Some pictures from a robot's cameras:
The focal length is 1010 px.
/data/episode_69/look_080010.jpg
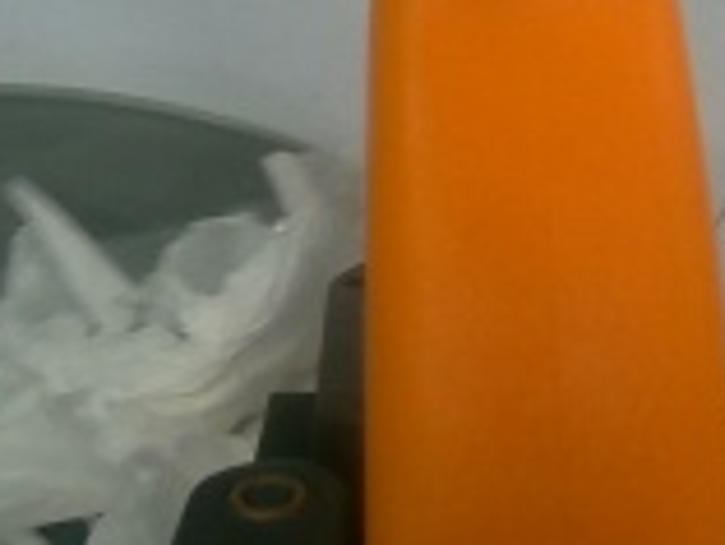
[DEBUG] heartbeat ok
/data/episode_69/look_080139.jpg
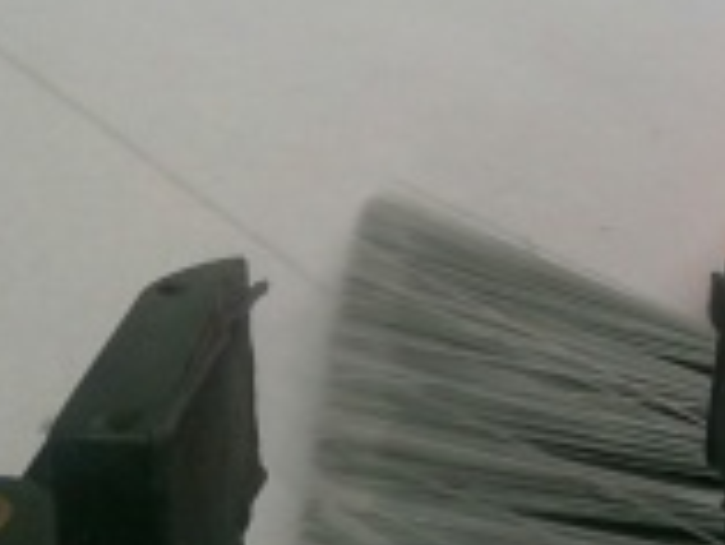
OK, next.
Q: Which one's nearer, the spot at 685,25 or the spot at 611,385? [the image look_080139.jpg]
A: The spot at 611,385.
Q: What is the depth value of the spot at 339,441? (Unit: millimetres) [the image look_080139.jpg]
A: 159 millimeters.
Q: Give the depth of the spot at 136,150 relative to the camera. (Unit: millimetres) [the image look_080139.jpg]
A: 196 millimeters.
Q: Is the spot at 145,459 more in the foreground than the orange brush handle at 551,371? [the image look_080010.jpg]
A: No.
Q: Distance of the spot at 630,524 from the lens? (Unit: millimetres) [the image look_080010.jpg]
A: 67 millimeters.
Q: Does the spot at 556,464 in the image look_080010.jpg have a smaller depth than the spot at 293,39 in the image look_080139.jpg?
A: Yes.
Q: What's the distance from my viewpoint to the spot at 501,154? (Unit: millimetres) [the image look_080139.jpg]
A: 183 millimeters.
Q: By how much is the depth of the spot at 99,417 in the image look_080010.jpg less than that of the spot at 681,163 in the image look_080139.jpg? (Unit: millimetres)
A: 42 millimeters.
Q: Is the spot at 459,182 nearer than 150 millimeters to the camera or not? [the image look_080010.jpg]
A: Yes.
